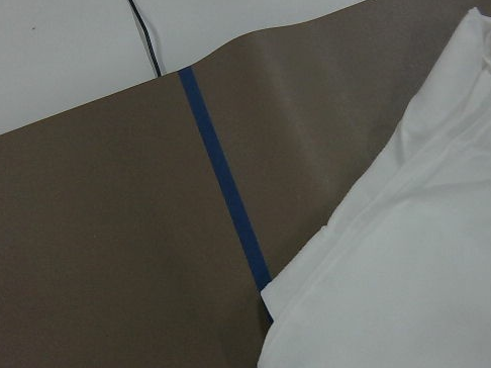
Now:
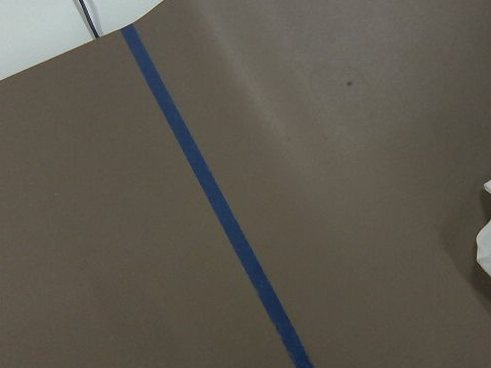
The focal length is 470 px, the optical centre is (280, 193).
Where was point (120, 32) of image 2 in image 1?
[177, 74]
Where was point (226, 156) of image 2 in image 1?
[272, 212]
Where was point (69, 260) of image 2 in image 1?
[102, 306]
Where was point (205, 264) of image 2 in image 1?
[238, 327]
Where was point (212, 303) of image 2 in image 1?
out of view
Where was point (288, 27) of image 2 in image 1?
[349, 81]
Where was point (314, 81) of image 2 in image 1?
[372, 140]
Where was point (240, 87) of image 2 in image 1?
[294, 140]
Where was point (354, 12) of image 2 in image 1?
[421, 69]
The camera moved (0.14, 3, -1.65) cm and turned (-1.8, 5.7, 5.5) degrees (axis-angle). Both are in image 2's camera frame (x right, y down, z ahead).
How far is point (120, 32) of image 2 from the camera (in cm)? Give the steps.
Match in image 1: (177, 74)
Lens distortion: small
Corrected for the turn = (177, 74) rotated by (1.8, -5.7, -5.5) degrees = (113, 68)
Parallax in y = 68 - 32 = 36 px
Pixels from centre = 68 - 193 = -125 px
Depth = (focal length * move down - pixels from centre * move ahead) / parallax = (470 * 3 - (-125) * (-1.65)) / 36 = (1410 - 206.25) / 36 = 1203.75 / 36 = 33.4 cm
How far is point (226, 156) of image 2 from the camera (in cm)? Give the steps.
Match in image 1: (272, 212)
Lens distortion: small
Corrected for the turn = (272, 212) rotated by (1.8, -5.7, -5.5) degrees = (226, 200)
Parallax in y = 200 - 156 = 44 px
Pixels from centre = 200 - 193 = 7 px
Depth = (focal length * move down - pixels from centre * move ahead) / parallax = (470 * 3 - 7 * (-1.65)) / 44 = (1410 - (-11.55)) / 44 = 1421.55 / 44 = 32.3 cm
